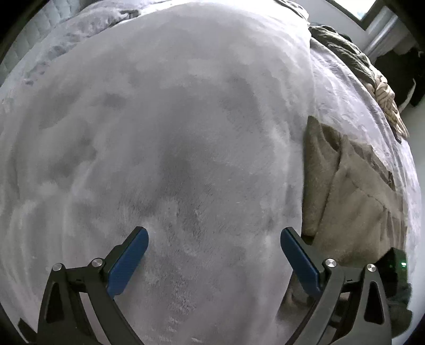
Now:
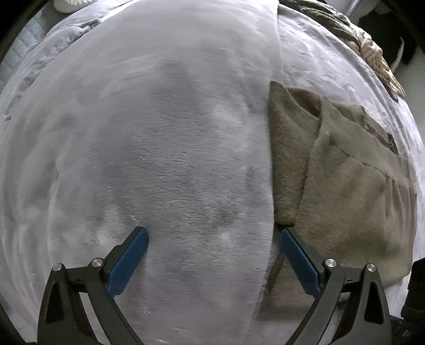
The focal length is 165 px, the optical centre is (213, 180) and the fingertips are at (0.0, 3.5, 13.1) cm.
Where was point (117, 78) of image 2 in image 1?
[176, 74]
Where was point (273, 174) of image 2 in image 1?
[304, 193]
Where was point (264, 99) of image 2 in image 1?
[301, 129]
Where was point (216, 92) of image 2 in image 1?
[272, 116]
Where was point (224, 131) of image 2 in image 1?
[277, 151]
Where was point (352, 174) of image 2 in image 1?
[358, 202]
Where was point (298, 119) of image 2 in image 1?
[324, 152]
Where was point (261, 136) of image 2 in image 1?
[298, 160]
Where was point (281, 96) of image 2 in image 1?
[316, 130]
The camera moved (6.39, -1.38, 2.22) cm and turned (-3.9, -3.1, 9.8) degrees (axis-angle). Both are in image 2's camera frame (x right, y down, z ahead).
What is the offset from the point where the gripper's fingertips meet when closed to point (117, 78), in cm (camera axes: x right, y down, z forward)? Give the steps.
Match in image 1: (176, 74)
Lens distortion: too large to triangulate
Depth ~ 14.6 cm
Right of the camera ~ -11.6 cm
Down from the camera ~ -12.4 cm
From the fingertips = (right, down, depth) - fingertips = (-11.6, -12.4, 14.6) - (0.0, 3.5, 13.1) = (-11.6, -15.9, 1.5) cm
Would the fingertips close on that exact spot? no
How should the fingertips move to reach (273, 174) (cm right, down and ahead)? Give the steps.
Match in image 1: (304, 193)
Lens distortion: too large to triangulate
Depth ~ 14.6 cm
Right of the camera ~ 5.6 cm
Down from the camera ~ -0.5 cm
From the fingertips = (right, down, depth) - fingertips = (5.6, -0.5, 14.6) - (0.0, 3.5, 13.1) = (5.6, -4.0, 1.5) cm
Would the fingertips close on that exact spot? no
